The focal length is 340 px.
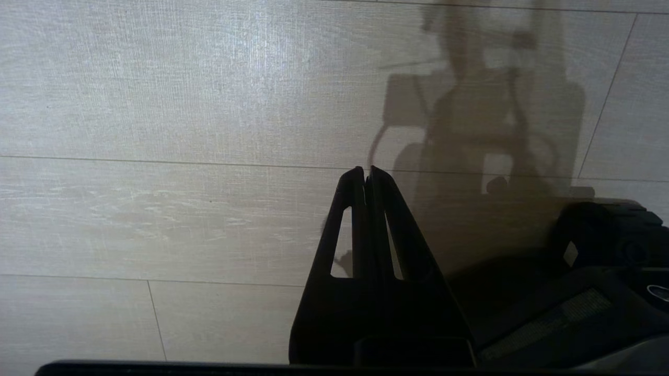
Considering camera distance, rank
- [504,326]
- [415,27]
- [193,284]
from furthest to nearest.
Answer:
[193,284]
[415,27]
[504,326]

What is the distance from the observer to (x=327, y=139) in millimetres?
427

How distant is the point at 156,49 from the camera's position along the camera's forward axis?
0.387 meters

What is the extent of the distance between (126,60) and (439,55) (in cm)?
35.9

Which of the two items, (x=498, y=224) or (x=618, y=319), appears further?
(x=498, y=224)

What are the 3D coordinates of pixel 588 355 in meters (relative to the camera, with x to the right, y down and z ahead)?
(0.186, 0.122, 0.250)

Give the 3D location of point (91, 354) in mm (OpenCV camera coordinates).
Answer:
(-428, 287, 590)

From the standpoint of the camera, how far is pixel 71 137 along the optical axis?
1.411 ft

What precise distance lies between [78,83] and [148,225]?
198mm

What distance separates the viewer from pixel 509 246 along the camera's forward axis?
486 millimetres

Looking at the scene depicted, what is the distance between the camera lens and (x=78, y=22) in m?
0.378

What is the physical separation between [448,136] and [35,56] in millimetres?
497

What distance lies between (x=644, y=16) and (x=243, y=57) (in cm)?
43.9

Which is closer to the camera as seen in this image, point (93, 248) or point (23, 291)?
point (93, 248)

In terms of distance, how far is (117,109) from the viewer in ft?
1.360

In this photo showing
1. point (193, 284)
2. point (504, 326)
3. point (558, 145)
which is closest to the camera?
point (504, 326)

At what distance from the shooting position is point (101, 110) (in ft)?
1.364

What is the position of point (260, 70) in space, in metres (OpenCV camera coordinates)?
(-0.088, -0.139, 0.395)

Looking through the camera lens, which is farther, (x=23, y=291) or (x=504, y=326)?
(x=23, y=291)

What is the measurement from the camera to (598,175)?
0.442 metres

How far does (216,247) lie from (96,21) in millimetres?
308

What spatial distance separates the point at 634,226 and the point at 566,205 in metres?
0.084

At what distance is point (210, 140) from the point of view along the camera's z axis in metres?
0.428
